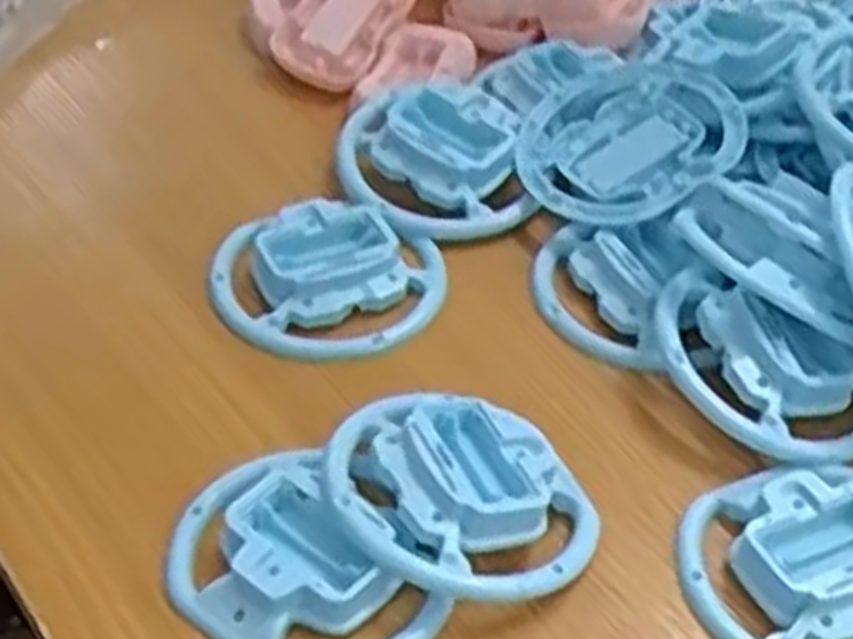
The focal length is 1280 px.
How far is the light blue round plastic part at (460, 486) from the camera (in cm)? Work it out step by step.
Edge pixels: (330, 504), (592, 504)
Real span: about 9.8 cm
Span in the image = 592 - 330 = 262 px
Distance = focal length * real span / span in the image = 1280 * 9.8 / 262 = 47.9 cm
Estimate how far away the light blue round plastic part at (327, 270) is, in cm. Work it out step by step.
Edge pixels: (207, 279), (447, 279)
Real span: about 10.8 cm
Span in the image = 447 - 207 = 240 px
Distance = focal length * real span / span in the image = 1280 * 10.8 / 240 = 57.6 cm
